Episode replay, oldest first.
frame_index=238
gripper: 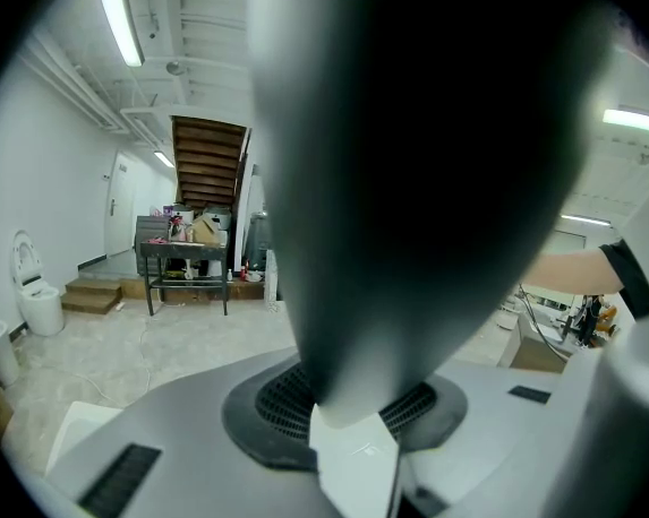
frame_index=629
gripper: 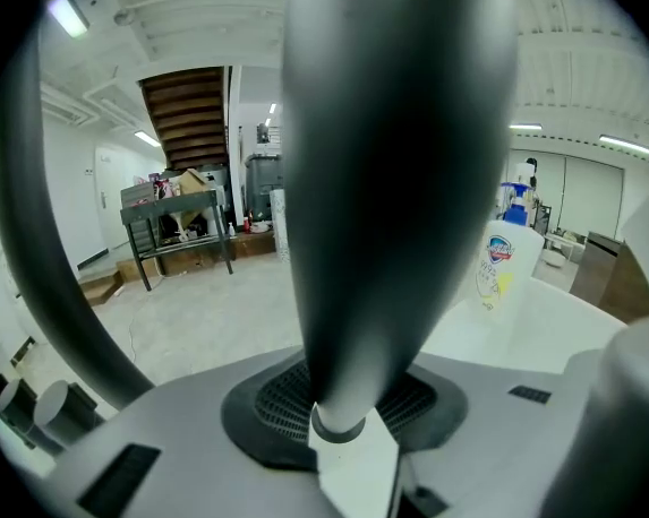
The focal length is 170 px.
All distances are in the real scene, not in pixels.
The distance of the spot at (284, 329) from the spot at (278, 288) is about fifty centimetres.
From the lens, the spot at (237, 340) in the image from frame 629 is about eighty-seven centimetres away.
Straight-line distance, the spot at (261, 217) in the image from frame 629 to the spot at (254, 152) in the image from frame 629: one hundred sixty-seven centimetres.
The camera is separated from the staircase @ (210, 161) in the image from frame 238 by two hundred sixty-nine centimetres.
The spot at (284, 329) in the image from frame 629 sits ninety-seven centimetres from the camera.
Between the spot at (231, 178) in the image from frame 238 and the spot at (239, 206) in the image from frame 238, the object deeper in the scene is the spot at (231, 178) in the image from frame 238.
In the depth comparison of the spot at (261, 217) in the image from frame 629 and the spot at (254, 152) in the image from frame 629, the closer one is the spot at (261, 217) in the image from frame 629.
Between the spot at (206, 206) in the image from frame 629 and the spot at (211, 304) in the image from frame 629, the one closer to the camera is the spot at (211, 304) in the image from frame 629.
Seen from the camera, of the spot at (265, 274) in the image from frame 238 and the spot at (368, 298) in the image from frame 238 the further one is the spot at (265, 274) in the image from frame 238.
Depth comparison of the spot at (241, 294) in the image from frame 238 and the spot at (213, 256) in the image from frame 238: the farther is the spot at (241, 294) in the image from frame 238.
